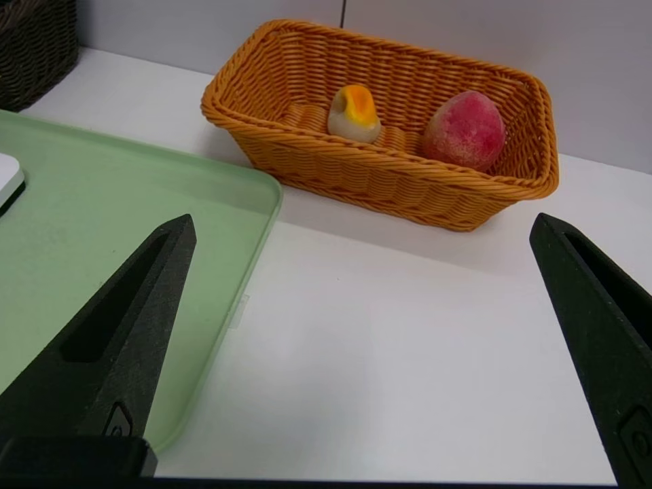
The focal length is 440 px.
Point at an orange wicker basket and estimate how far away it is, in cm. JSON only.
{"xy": [300, 58], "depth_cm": 47.9}
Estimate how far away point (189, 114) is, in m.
0.488
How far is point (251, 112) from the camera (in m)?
0.427
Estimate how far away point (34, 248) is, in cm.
35.0
